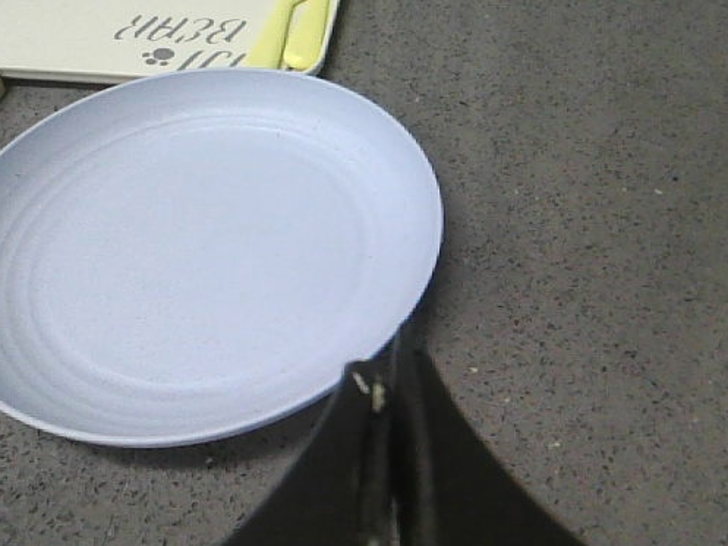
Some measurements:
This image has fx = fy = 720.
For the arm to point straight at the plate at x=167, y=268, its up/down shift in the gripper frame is 8 cm down.
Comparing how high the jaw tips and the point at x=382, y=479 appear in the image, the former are higher.
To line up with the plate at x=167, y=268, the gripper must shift left.
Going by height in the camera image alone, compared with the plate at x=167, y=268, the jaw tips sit lower.
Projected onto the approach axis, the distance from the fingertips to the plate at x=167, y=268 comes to 22 cm.
